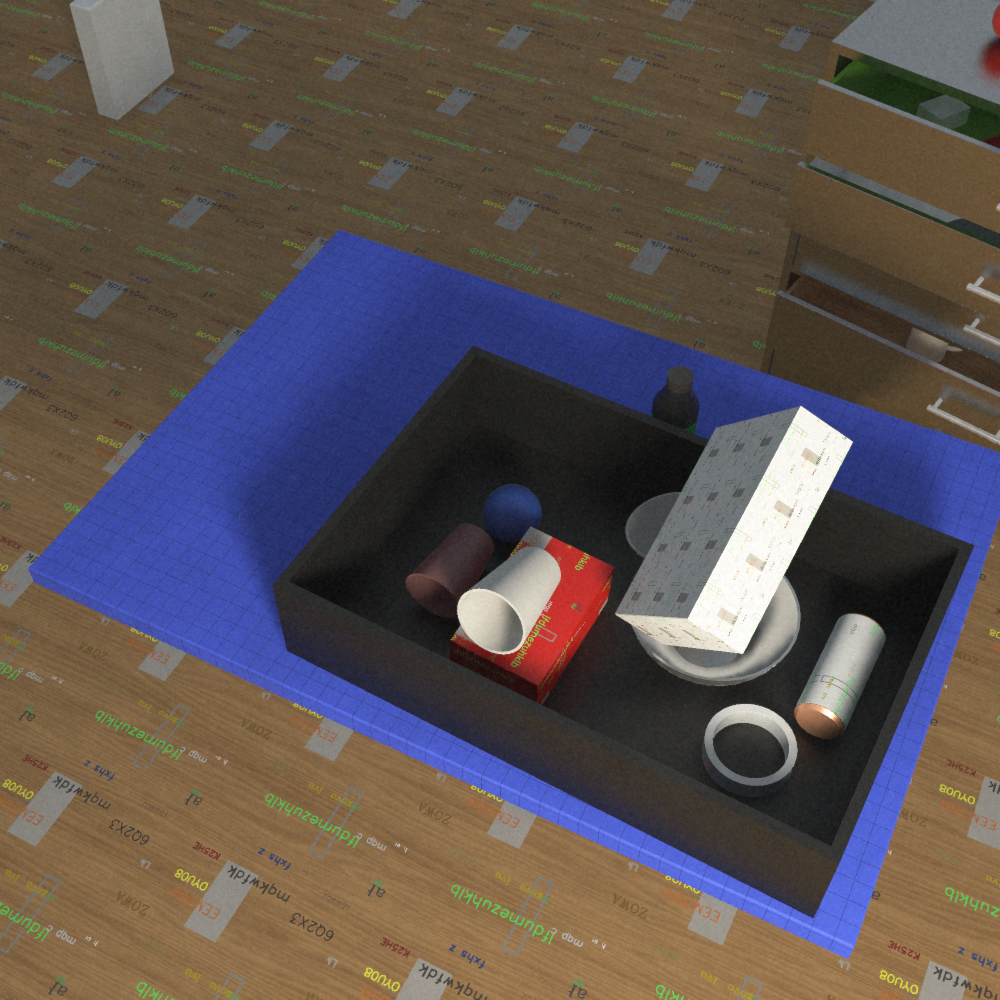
[request] Is distance camera to the ball near <511, 512> smaller than 62 centimetres? Write 1 for yes and 0 for no.
[reply] 0
[request] How far into the scene is the cup near <451, 570>, counting from the camera? Report lengths in cm. No need to be exact. Write numbers in words.
[reply] One hundred forty centimetres
[request] What is the distance between the camera and the can near <840, 676>? Report lengths in cm. No need to be exact. Write numbers in words.
[reply] One hundred thirty-three centimetres
